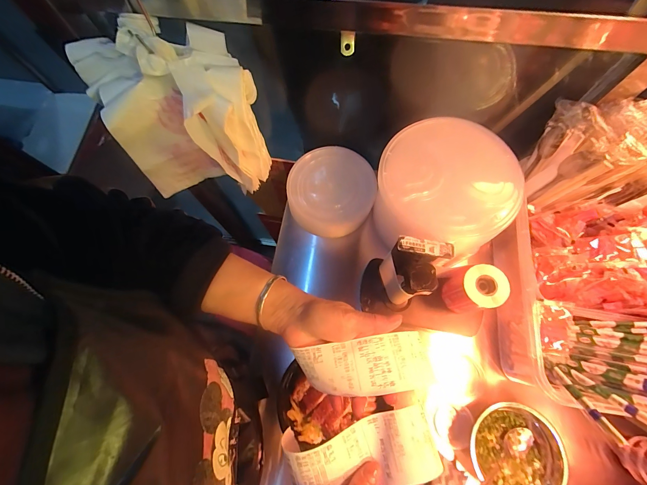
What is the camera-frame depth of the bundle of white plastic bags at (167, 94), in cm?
47.6
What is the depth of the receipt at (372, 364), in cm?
30.2
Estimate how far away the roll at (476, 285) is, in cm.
46.4
